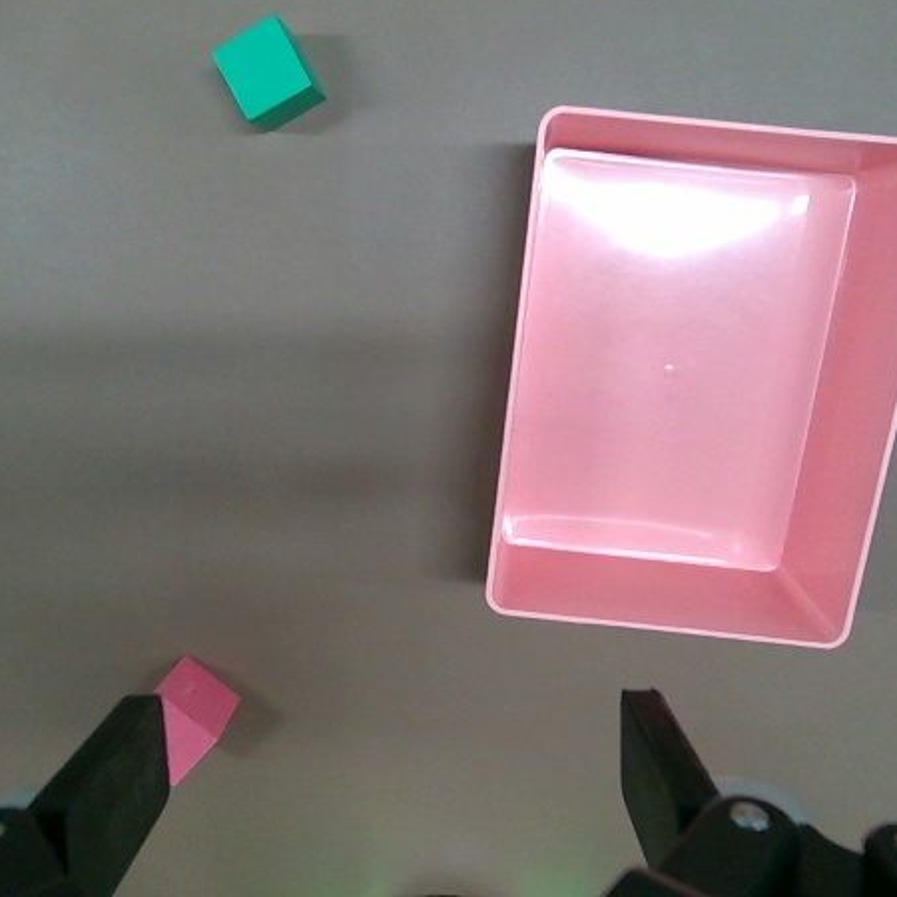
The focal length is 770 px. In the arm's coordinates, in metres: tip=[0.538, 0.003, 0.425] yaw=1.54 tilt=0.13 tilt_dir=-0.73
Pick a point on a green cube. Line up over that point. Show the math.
Green cube: at (266, 70)
Going straight down, the gripper lands at: (471, 380)
Gap right in the image ~ -0.130 m
Gap up in the image ~ 0.211 m
Image right, in the arm's axes = (cos(yaw), sin(yaw)) = (cos(1.54), sin(1.54)) = (0.031, 1.000)
Image up, in the arm's axes = (-sin(yaw), cos(yaw)) = (-1.000, 0.031)
Move = gap right * image right + gap up * image up = -0.130 * (0.031, 1.000) + 0.211 * (-1.000, 0.031) = (-0.215, -0.123) m
Goal = tip + move = (0.538, 0.003) + (-0.215, -0.123) = (0.323, -0.120) m
Length of the move = sqrt((-0.215)**2 + (-0.123)**2) = 0.248 m
Lined up to begin with (within 0.02 m)? 0.248 >= 0.02, so no
